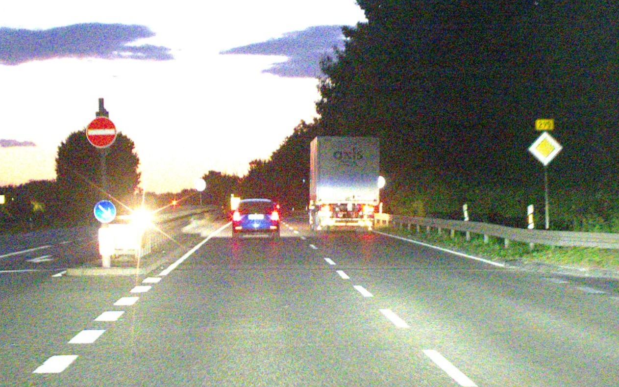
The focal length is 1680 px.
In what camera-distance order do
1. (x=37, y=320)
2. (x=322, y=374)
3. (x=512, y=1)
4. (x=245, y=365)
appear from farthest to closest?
1. (x=512, y=1)
2. (x=37, y=320)
3. (x=245, y=365)
4. (x=322, y=374)

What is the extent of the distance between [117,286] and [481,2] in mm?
28180

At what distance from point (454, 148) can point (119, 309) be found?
45977mm

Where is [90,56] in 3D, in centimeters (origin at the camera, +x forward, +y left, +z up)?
(3228, 422, 261)

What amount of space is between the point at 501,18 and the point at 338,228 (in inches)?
618

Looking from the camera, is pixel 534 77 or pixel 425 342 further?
pixel 534 77

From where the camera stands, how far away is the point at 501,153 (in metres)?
55.4

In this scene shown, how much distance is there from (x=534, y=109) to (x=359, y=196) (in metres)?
14.6

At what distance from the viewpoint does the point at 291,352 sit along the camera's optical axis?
57.8 ft

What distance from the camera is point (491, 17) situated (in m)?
55.8

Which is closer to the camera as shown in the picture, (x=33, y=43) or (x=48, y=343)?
(x=48, y=343)

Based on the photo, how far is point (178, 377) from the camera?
15231 millimetres

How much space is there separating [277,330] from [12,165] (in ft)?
43.0

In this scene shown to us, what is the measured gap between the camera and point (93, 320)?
22383mm

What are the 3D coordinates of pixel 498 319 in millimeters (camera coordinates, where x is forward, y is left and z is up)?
(22615, -2539, -1679)

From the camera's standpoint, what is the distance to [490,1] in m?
55.6

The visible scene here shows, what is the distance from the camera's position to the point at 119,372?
15696 mm

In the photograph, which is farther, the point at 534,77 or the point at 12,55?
the point at 534,77

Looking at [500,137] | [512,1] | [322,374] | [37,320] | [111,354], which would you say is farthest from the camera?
[500,137]

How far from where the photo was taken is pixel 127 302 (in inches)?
1022

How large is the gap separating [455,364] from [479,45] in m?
43.6

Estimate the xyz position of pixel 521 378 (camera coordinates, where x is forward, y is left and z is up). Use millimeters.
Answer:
(15124, -1909, -1651)

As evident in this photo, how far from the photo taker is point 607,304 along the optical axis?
25915 millimetres
